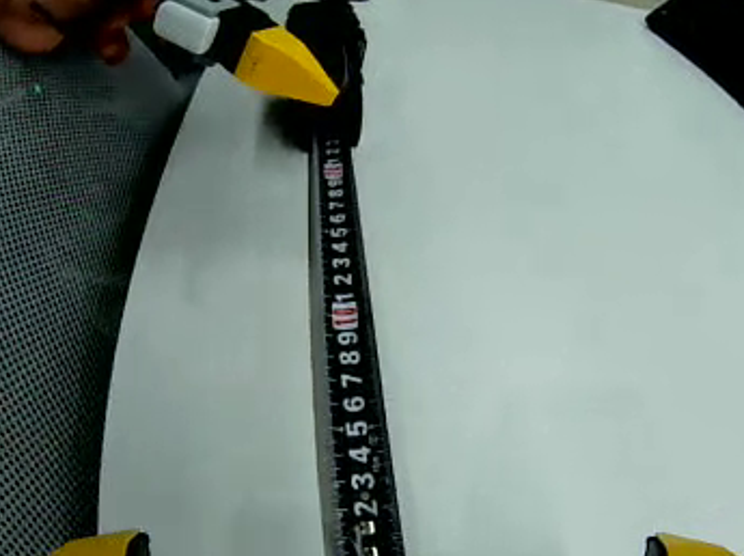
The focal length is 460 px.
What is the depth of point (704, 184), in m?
0.272
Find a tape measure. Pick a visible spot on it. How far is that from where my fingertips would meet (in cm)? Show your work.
Where the fingertips would meet: pixel (410, 521), depth ≈ 12.5 cm
Tape measure: pixel (361, 520), depth ≈ 14.5 cm
Forward = object depth - fingertip depth = 14.5 - 12.5 = 2.0 cm
Right of the fingertips ≈ -1.6 cm
Down from the fingertips ≈ 1.0 cm
Straight-line distance = sqrt(forward^2 + right^2 + down^2) = sqrt(2.0^2 + (-1.6)^2 + 1.0^2) = 2.7 cm
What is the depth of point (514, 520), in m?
0.158
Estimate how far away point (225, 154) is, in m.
0.272
